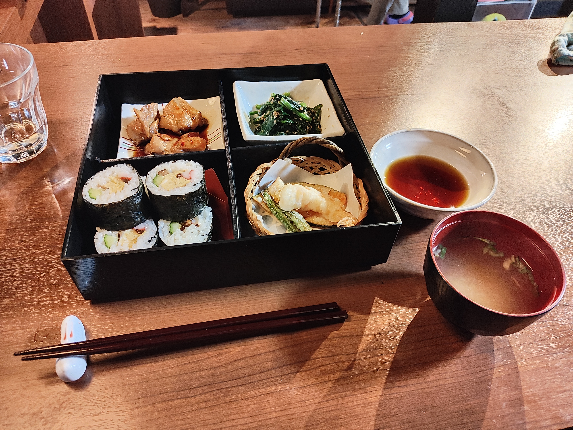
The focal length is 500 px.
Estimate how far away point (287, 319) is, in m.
0.34
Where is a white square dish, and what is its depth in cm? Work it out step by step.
Location: (297, 93)
Edges: (235, 101), (336, 112)
Span in the image = sqrt((336 - 235)^2 + (112 - 101)^2) = 102 px
Physical span ≈ 10.7 cm
Depth = focal length * physical span / span in the image = 500 * 10.7 / 102 = 52.5 cm
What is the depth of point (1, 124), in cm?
44.9
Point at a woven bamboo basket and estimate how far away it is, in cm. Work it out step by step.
Location: (308, 166)
Edges: (244, 192), (348, 163)
Span in the image = sqrt((348 - 244)^2 + (192 - 163)^2) = 108 px
Physical span ≈ 9.0 cm
Depth = focal length * physical span / span in the image = 500 * 9.0 / 108 = 41.7 cm
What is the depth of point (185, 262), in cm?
34.1
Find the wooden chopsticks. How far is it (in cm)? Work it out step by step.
Location: (199, 332)
Edges: (13, 353), (346, 314)
Span in the image = sqrt((346 - 13)^2 + (353 - 314)^2) = 335 px
Physical span ≈ 22.4 cm
Depth = focal length * physical span / span in the image = 500 * 22.4 / 335 = 33.4 cm
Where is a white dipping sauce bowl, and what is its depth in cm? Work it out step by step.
Location: (443, 152)
Edges: (372, 147), (496, 187)
Span in the image = sqrt((496 - 372)^2 + (187 - 147)^2) = 130 px
Physical span ≈ 11.5 cm
Depth = focal length * physical span / span in the image = 500 * 11.5 / 130 = 44.2 cm
